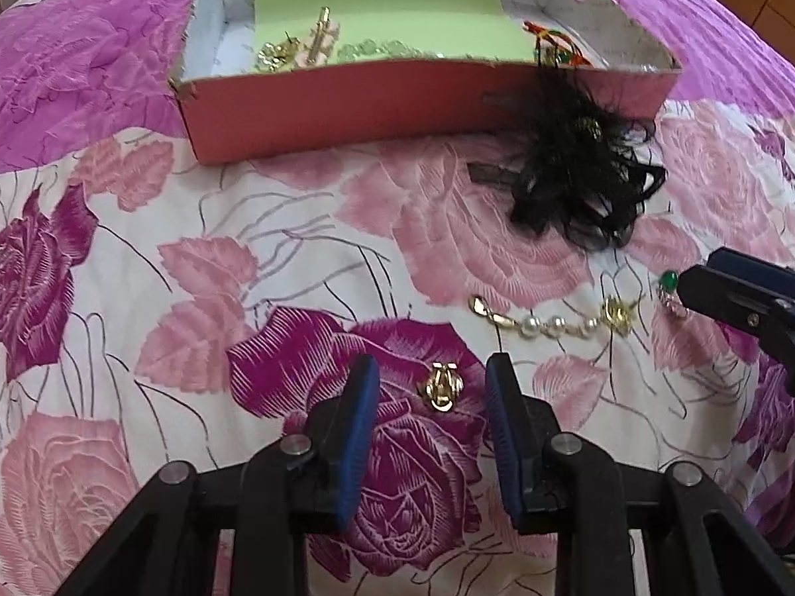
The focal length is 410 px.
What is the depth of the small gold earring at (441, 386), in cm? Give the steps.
Actual size ≈ 1.6 cm
Edge pixels: (430, 405), (456, 365)
Size in pixels = sqrt((456 - 430)^2 + (405 - 365)^2) = 48 px
Depth = focal length * actual size / size in pixels = 410 * 1.6 / 48 = 13.7 cm
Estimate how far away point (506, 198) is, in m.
0.176
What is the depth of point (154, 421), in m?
0.102
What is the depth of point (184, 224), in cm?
14.2
